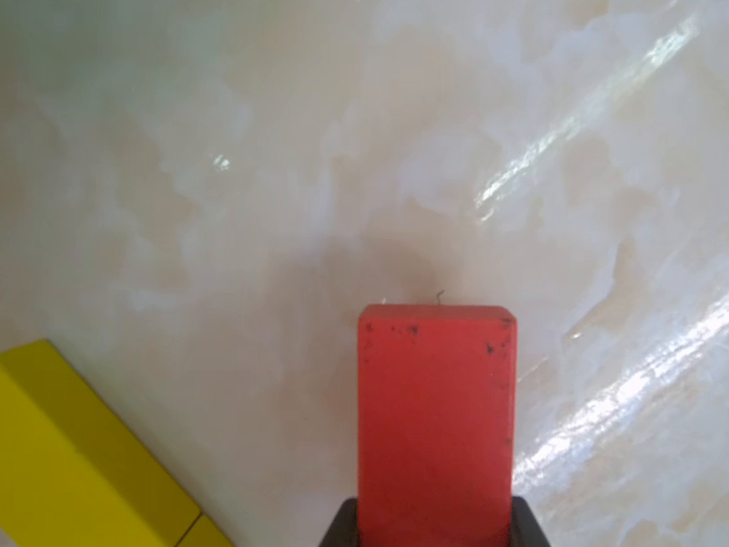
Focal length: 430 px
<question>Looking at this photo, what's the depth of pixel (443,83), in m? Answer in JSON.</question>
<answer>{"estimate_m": 0.100}</answer>
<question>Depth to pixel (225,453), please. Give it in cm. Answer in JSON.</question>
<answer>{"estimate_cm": 12.5}</answer>
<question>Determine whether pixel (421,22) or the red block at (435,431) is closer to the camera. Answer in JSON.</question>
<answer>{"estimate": "red block at (435,431)"}</answer>
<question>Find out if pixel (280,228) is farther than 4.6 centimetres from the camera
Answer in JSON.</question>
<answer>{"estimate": true}</answer>
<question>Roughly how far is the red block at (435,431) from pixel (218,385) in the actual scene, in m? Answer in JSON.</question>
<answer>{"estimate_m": 0.069}</answer>
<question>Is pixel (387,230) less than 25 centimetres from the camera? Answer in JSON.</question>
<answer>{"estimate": true}</answer>
